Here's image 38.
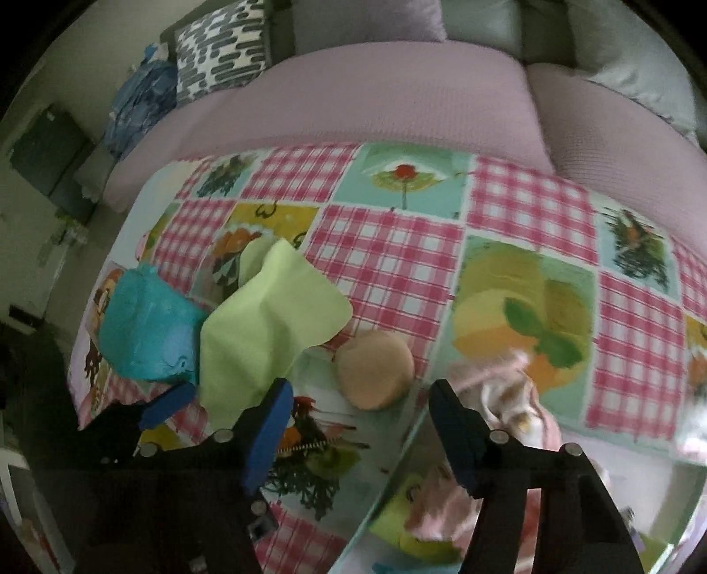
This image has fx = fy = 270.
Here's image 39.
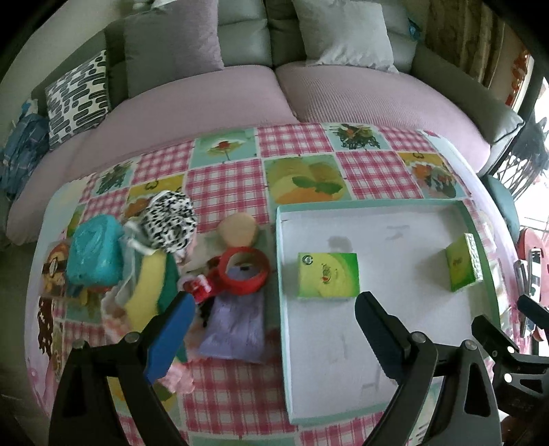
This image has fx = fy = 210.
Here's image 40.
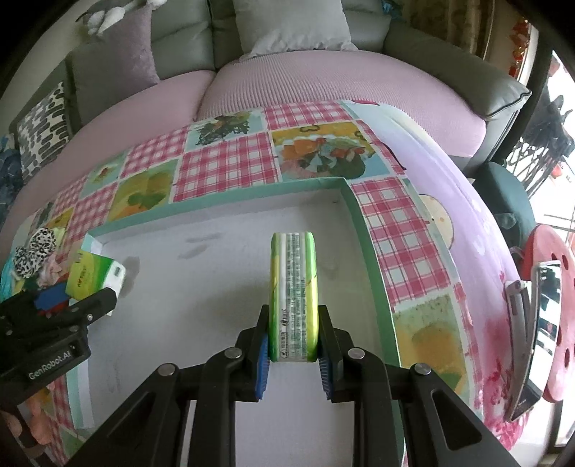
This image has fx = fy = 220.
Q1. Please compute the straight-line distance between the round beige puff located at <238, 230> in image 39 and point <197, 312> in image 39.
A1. 0.105 m.

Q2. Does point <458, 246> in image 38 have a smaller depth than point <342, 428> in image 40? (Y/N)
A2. N.

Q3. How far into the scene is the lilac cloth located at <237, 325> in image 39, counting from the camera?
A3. 0.182 m.

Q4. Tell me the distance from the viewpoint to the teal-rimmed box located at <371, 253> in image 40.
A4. 0.142 m.

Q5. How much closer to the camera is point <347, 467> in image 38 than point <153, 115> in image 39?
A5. 0.293 m.

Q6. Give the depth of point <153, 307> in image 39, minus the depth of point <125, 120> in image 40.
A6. -0.251 m.

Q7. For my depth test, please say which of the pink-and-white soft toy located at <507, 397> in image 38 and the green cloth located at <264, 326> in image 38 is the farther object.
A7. The green cloth.

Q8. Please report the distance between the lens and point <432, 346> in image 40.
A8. 0.131 m.

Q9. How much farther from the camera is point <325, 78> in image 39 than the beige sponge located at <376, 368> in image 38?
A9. 0.340 m.

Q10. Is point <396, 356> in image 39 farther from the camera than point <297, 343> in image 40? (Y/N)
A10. N.

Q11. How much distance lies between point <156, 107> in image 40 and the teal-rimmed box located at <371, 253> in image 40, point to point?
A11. 0.591 m.

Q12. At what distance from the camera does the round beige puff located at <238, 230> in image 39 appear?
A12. 0.240 m.

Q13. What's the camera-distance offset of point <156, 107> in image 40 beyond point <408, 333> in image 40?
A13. 0.250 m.

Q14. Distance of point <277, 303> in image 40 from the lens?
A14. 0.094 m.

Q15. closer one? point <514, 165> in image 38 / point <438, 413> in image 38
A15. Point <438, 413> in image 38.

